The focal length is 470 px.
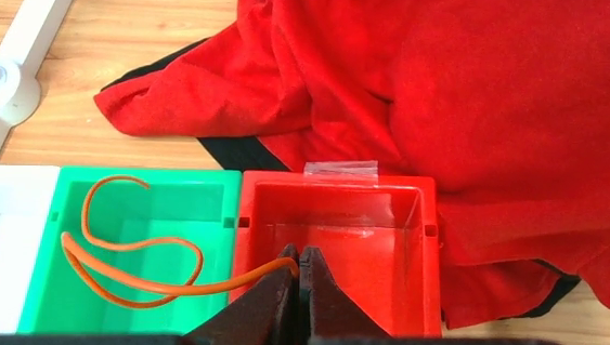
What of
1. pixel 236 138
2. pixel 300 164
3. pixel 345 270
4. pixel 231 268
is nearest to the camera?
pixel 231 268

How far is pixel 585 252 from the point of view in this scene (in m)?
0.178

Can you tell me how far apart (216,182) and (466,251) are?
0.157 m

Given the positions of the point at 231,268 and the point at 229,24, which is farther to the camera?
the point at 229,24

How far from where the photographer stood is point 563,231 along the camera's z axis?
0.571 feet

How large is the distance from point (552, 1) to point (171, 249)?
29.5 cm

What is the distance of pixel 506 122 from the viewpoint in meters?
0.219

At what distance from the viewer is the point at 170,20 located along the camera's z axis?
1.496 ft

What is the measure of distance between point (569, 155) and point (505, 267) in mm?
142

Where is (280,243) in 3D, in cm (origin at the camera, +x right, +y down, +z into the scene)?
(-1.8, 5.4, 34.9)

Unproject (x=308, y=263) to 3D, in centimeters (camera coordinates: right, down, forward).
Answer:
(0.1, 2.5, 12.5)

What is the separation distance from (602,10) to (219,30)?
351mm

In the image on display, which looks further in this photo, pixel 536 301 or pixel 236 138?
pixel 236 138

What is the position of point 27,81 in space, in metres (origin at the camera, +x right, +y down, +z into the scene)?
(-0.243, -0.079, 0.419)

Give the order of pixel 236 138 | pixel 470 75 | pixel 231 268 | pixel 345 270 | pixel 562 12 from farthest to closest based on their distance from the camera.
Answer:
pixel 236 138 → pixel 345 270 → pixel 231 268 → pixel 470 75 → pixel 562 12

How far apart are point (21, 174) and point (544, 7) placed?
315 millimetres

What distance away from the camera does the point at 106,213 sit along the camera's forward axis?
1.107ft

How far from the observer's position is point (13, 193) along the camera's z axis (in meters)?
0.331

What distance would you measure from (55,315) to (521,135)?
285mm

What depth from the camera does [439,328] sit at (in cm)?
24.8

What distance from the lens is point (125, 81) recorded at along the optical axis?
1.284 feet

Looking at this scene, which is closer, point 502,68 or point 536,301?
point 502,68

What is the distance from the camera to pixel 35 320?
27.1 cm
